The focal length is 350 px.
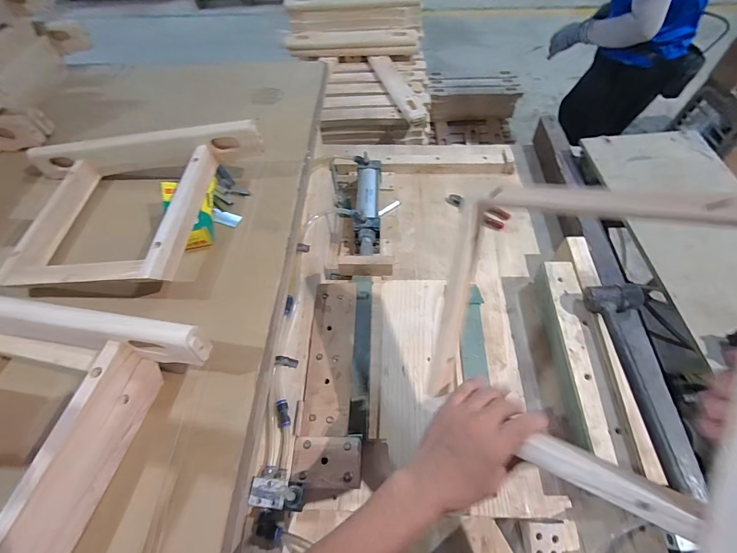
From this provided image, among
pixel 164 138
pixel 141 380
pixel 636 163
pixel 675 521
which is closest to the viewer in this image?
pixel 675 521

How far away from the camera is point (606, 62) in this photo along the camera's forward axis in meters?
1.23

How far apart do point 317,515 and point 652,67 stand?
4.962 ft

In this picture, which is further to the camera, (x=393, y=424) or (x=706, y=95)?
(x=706, y=95)

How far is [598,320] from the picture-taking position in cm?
62.7

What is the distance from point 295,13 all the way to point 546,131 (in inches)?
40.11

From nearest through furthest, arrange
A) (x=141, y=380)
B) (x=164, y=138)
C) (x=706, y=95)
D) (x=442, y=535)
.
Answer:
(x=141, y=380), (x=442, y=535), (x=164, y=138), (x=706, y=95)

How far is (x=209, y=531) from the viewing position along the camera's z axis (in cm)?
41.7

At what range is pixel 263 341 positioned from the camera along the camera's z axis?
54.5 cm

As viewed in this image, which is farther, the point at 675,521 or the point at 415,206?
the point at 415,206

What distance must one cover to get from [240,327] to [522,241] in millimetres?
652

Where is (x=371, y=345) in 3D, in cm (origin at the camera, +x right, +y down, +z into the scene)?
(0.6, 13.5, 68.5)

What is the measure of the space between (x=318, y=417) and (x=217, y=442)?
0.16m

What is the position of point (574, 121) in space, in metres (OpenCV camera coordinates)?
(0.860, -0.644, 1.443)

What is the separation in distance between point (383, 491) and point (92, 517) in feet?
1.18

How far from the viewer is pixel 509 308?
74.1 cm

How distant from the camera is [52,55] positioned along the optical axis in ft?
3.13

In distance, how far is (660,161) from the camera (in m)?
0.76

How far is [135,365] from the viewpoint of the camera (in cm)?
48.6

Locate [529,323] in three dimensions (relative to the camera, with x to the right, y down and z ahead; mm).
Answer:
(337, 98, 725)

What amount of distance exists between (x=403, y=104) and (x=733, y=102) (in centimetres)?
142.8

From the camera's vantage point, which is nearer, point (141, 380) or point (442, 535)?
point (141, 380)

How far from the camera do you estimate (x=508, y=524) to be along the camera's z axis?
21.42 inches
